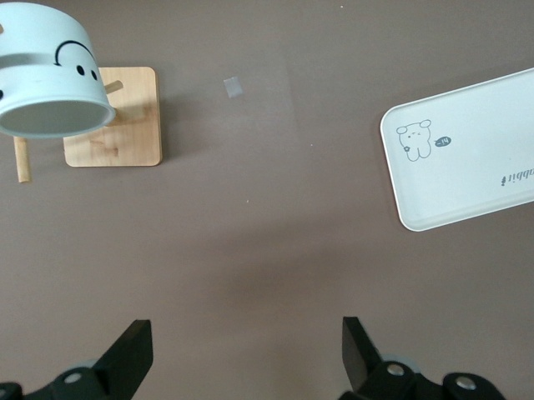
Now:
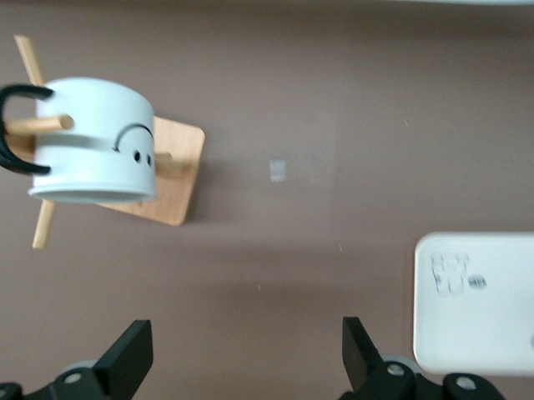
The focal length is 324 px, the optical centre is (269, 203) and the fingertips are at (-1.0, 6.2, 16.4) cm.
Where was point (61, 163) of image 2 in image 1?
[9, 84]
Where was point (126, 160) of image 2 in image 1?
[69, 72]
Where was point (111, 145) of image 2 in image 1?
[52, 61]
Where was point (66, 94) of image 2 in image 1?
out of view
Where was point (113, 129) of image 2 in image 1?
[49, 46]
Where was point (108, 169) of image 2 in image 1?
[54, 82]
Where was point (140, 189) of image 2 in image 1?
[92, 99]
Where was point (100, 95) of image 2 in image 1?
[28, 13]
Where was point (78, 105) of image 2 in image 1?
[6, 26]
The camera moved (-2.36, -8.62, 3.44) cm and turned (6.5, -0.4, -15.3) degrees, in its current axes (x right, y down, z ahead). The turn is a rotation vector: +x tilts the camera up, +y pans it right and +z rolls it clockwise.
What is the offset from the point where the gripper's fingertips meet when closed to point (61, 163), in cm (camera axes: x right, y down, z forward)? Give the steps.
Match in image 1: (9, 84)
Lens distortion: small
Without the rotation = (9, 84) rotated by (-6.5, 0.4, 15.3) degrees = (58, 64)
Parallax in y = 64 - 163 = -99 px
Pixels from centre = 64 - 203 = -139 px
Depth = (focal length · move down - pixels from centre · move ahead) / parallax = (324 · (-8.62) - (-139) · 3.44) / (-99) = (-2792.88 - (-478.16)) / (-99) = -2314.72 / (-99) = 23.4 cm
Right of the camera = (x - centre x) · depth / focal length = (61 - 269) · 23.4 / 324 = -15.0 cm
Down from the camera = (y - centre y) · depth / focal length = (163 - 203) · 23.4 / 324 = -2.9 cm
Offset = (right, down, depth) - fingertips = (-15.0, -2.9, 23.4) - (-1.0, 6.2, 16.4) = (-14.0, -9.1, 7.0) cm
Would closing now pinch that exact spot? no
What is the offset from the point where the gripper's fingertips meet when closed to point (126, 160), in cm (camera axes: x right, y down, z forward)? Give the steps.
Match in image 1: (69, 72)
Lens distortion: small
Without the rotation = (69, 72) rotated by (-6.5, 0.4, 15.3) degrees = (116, 68)
Parallax in y = 68 - 160 = -92 px
Pixels from centre = 68 - 203 = -135 px
Depth = (focal length · move down - pixels from centre · move ahead) / parallax = (324 · (-8.62) - (-135) · 3.44) / (-92) = (-2792.88 - (-464.4)) / (-92) = -2328.48 / (-92) = 25.3 cm
Right of the camera = (x - centre x) · depth / focal length = (126 - 269) · 25.3 / 324 = -11.2 cm
Down from the camera = (y - centre y) · depth / focal length = (160 - 203) · 25.3 / 324 = -3.4 cm
Offset = (right, down, depth) - fingertips = (-11.2, -3.4, 25.3) - (-1.0, 6.2, 16.4) = (-10.2, -9.6, 8.9) cm
Would closing now pinch that exact spot? no
